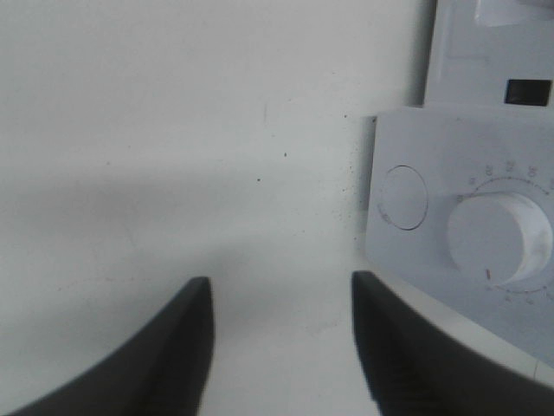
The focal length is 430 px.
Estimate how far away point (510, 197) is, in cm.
17.5
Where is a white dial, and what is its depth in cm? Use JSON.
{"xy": [501, 242], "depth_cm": 16.7}
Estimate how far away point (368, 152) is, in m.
0.272
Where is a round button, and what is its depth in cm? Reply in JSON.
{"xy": [404, 196], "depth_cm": 23.2}
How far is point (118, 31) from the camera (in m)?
0.193
